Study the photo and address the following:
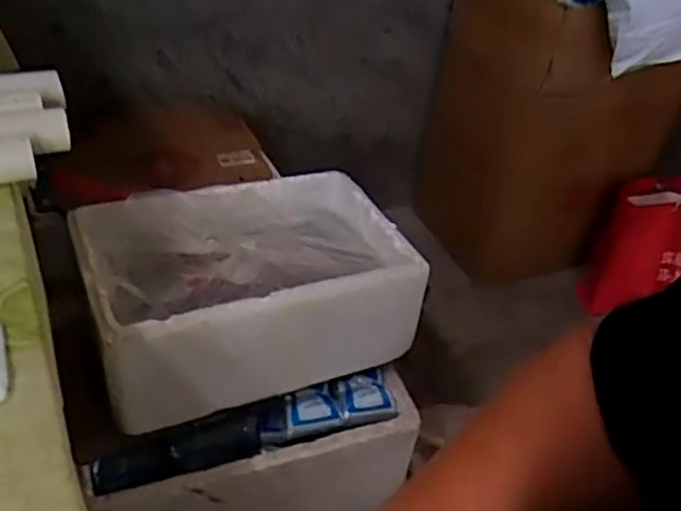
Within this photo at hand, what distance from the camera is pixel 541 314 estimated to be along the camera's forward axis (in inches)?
60.84

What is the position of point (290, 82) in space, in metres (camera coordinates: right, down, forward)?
(-0.097, -0.337, 1.341)

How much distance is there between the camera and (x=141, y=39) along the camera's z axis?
1.097 metres

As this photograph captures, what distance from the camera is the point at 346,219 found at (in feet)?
3.265

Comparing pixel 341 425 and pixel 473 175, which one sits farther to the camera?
pixel 473 175

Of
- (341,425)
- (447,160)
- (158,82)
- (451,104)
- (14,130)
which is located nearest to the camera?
(14,130)

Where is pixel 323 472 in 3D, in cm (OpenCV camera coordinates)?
(-2.2, 28.6, 90.7)

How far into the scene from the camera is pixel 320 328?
82.9cm

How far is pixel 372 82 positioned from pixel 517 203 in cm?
73.3

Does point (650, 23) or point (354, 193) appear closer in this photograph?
point (354, 193)

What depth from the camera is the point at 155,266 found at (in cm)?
86.6

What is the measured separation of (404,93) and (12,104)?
3.315 feet

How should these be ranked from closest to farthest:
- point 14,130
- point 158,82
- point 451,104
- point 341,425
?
point 14,130
point 341,425
point 158,82
point 451,104

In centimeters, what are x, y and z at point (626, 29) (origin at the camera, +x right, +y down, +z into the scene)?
(49.9, -39.4, 120.3)

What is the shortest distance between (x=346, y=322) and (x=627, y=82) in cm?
78.7

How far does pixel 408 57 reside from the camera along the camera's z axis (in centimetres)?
135.9

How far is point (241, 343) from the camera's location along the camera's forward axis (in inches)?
30.91

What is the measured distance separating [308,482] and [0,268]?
529 millimetres

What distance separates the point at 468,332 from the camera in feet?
4.783

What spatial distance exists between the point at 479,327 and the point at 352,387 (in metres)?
0.586

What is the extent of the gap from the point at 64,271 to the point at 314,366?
37.8 centimetres

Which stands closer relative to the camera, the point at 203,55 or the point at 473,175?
the point at 203,55

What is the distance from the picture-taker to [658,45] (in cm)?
121.5
